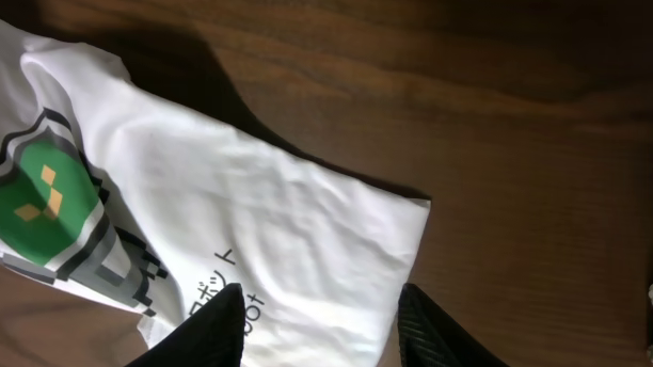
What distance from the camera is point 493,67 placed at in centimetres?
21.5

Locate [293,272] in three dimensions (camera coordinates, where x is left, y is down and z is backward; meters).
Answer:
(0.023, 0.062, -0.242)

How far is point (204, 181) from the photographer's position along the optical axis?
0.779 ft

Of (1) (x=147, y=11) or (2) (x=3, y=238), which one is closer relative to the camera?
(2) (x=3, y=238)

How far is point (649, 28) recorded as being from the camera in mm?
204

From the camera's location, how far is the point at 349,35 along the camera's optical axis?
218mm

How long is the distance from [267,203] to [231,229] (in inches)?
1.28

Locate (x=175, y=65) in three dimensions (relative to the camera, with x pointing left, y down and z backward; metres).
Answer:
(0.101, -0.079, -0.230)

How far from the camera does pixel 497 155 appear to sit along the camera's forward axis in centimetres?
22.4

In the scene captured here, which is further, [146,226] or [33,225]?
[146,226]

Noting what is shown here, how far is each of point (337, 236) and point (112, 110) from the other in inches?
6.44

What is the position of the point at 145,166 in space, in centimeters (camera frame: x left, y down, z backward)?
(12.1, -1.1, -22.8)

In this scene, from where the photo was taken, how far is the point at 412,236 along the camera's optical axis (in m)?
0.231

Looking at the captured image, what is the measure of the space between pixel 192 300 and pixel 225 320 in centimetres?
19.0

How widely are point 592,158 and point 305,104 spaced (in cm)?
18.6

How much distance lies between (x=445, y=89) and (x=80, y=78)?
223 millimetres

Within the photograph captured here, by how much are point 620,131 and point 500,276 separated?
0.117 m

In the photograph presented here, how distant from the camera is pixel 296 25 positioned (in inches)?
8.63

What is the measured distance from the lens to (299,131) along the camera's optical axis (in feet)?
0.758

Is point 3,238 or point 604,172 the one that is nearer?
point 3,238

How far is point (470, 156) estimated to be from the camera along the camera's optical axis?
8.86 inches
